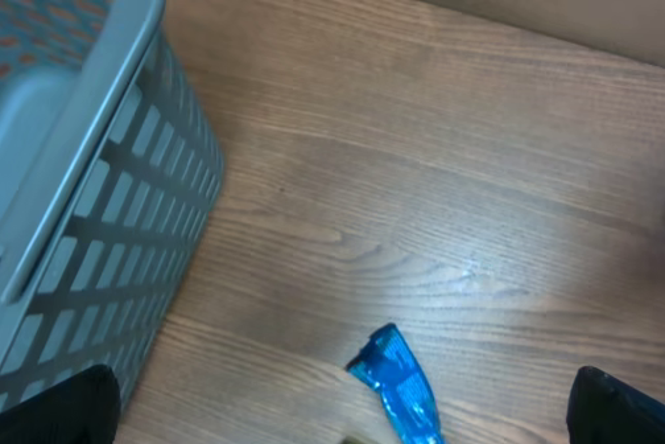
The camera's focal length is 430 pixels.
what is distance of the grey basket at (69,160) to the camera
about 0.150 meters
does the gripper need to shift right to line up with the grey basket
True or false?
false
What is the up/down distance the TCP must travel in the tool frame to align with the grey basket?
up by 0.031 meters
